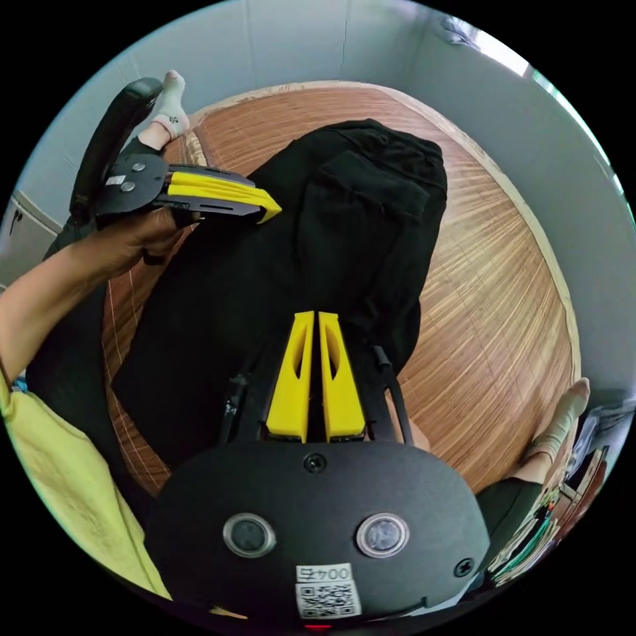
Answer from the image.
pixel column 222, row 352 depth from viewpoint: 0.145 m
which farther pixel column 433, row 264 vs pixel column 346, row 258: pixel column 433, row 264
pixel column 206, row 293 observed depth: 0.151 m
est. distance pixel column 346, row 258 to pixel column 428, row 391: 0.158 m
pixel column 379, row 269 depth (from camera): 0.156 m
depth reading for pixel column 417, row 346: 0.174 m
pixel column 428, row 391 depth (from camera): 0.164 m
